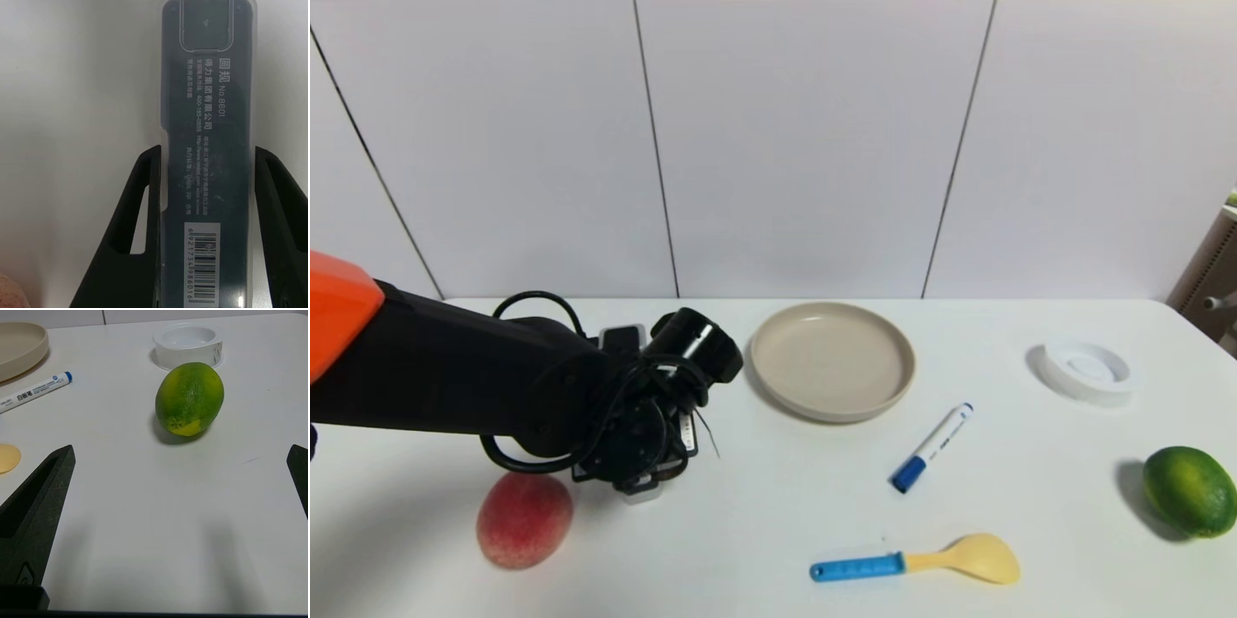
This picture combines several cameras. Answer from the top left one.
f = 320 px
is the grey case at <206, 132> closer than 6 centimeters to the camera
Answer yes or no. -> No.
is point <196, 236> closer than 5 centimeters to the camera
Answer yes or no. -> No.
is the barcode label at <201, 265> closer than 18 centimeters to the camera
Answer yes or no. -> Yes.
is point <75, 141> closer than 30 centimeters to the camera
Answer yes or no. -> Yes.
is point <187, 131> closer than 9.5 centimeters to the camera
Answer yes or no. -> No.
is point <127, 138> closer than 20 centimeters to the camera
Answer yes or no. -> Yes.
